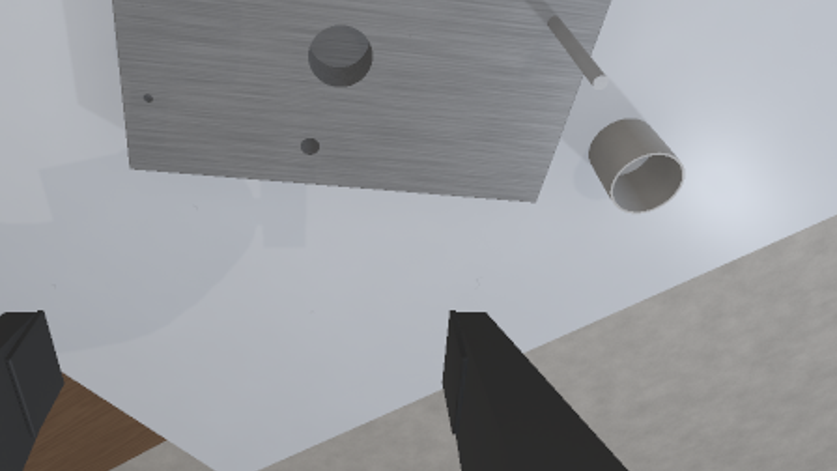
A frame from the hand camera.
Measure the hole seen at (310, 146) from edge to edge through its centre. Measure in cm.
roughly 0.9 centimetres

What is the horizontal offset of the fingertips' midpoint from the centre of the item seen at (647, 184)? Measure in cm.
roughly 18.6 centimetres

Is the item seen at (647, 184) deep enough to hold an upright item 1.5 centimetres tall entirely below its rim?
yes

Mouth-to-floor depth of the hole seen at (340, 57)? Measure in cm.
roughly 2.0 centimetres

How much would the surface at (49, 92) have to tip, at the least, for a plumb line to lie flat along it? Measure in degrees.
roughly 90 degrees

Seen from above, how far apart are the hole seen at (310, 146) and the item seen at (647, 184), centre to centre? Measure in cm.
roughly 16.2 centimetres

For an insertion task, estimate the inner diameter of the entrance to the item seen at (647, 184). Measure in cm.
roughly 3.3 centimetres

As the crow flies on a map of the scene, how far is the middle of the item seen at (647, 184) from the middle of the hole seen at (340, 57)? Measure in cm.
roughly 15.9 centimetres

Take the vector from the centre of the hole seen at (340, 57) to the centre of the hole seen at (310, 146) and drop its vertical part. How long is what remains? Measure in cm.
roughly 4.5 centimetres

